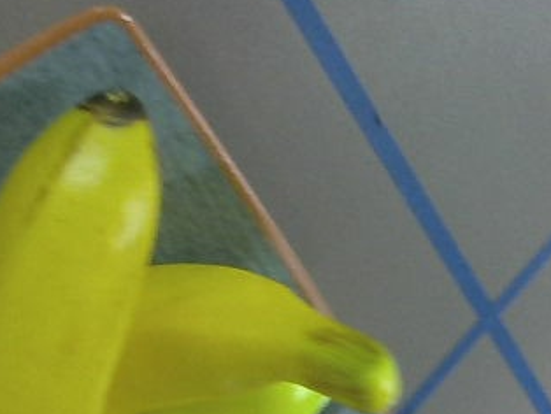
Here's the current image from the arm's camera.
**depth of point column 313, row 76**
around 12.1in

**Depth comparison between point column 272, row 165 and point column 529, row 253: which is farther?**
point column 529, row 253

**From this vantage point, how far off is point column 79, row 271?**
around 6.0in

**Point column 272, row 13 — depth?**
around 11.5in

**Guess how far point column 522, row 120 is from the lens.**
around 14.1in

**What depth would a depth sensor at the camera report for point column 34, row 179?**
around 6.3in

**how far between point column 272, row 13 and point column 34, row 179**
around 6.1in

**What's the length of the vector from point column 522, row 120 to point column 79, row 271?**
around 10.1in

